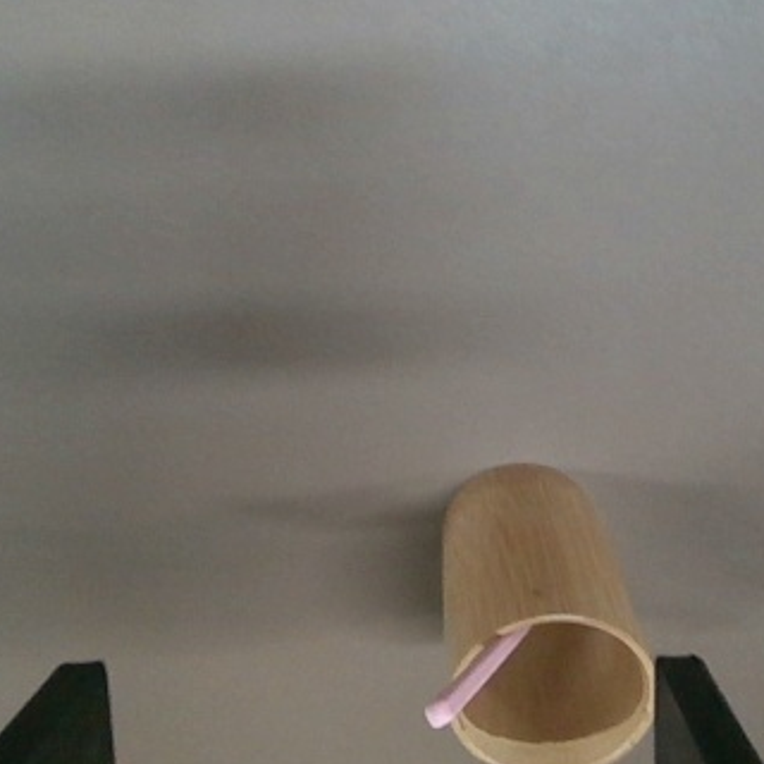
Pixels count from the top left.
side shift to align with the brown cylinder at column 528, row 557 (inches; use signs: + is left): -2
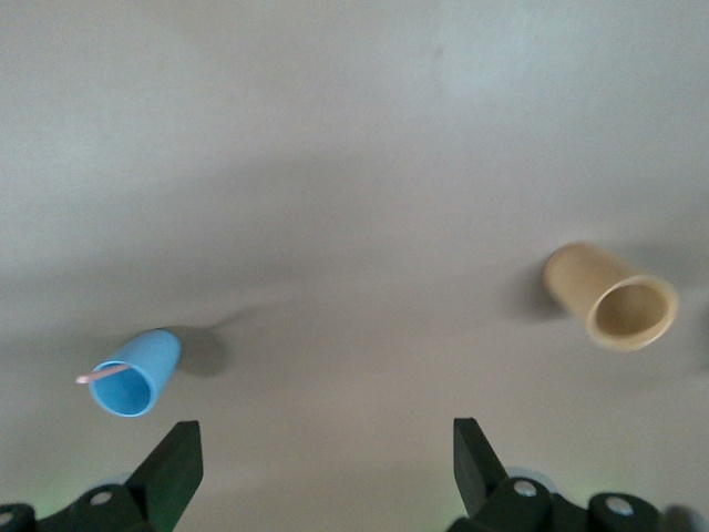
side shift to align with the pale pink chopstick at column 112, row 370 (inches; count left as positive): 11
